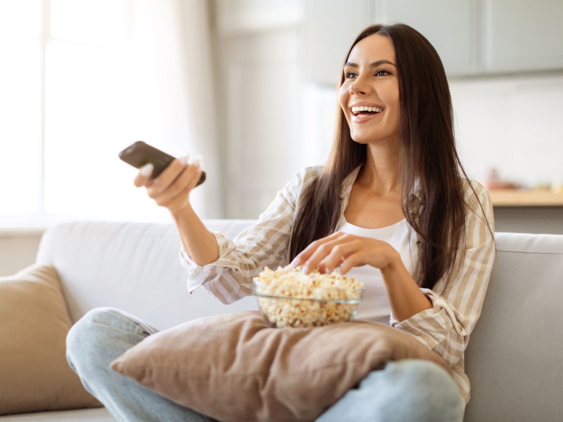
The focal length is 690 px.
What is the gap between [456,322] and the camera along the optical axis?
1333 mm

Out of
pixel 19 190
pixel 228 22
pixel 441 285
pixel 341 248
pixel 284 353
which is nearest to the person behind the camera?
pixel 284 353

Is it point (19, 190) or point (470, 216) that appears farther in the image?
point (19, 190)

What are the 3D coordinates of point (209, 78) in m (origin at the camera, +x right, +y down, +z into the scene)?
(-0.46, -0.85, 4.38)

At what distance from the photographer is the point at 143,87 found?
3.89m

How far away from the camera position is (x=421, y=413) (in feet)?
2.97

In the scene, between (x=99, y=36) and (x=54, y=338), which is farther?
(x=99, y=36)

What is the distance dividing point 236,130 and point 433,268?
3.29m

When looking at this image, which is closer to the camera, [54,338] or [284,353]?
[284,353]

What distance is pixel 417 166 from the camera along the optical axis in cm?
159

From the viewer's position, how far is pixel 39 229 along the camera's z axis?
11.0 feet

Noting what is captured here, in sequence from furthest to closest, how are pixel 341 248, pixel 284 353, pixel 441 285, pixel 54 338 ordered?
1. pixel 54 338
2. pixel 441 285
3. pixel 341 248
4. pixel 284 353

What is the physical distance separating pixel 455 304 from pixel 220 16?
3605 mm

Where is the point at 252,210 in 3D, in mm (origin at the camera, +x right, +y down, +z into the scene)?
(-192, -6, 4545)

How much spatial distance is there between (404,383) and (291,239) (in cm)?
76

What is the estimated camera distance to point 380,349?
0.94 meters

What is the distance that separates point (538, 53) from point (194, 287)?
2669 millimetres

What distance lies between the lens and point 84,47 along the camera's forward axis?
3.66m

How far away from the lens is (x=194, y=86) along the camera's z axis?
4146 mm

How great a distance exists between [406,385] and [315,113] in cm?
358

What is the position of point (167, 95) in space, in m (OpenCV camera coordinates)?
(-0.65, -0.66, 3.94)

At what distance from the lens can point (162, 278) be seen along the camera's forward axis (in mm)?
1918

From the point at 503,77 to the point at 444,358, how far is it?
9.02 ft
